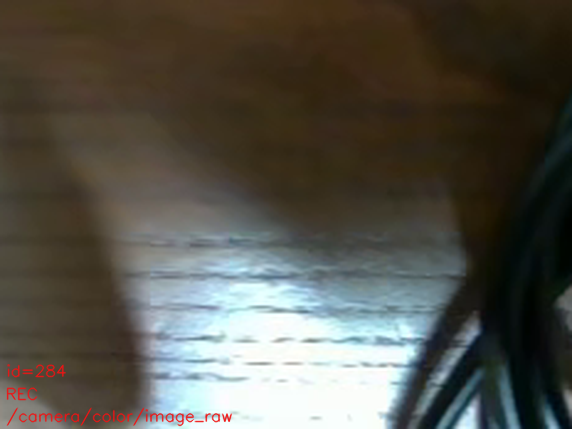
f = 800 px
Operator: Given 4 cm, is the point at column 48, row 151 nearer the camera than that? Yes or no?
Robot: No.
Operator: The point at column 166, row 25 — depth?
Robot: 8.7 cm.
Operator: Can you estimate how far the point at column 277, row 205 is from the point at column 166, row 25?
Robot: 2.3 cm.
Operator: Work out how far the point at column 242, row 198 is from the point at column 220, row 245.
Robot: 0.6 cm.
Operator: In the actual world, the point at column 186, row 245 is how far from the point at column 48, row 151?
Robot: 1.8 cm.
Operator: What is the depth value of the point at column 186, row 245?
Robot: 9.7 cm.
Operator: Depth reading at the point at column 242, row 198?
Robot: 9.4 cm.
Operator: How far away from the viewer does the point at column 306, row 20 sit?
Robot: 8.6 cm.
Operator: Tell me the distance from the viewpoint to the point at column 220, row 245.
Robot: 9.6 cm.
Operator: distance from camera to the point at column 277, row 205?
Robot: 9.4 cm.
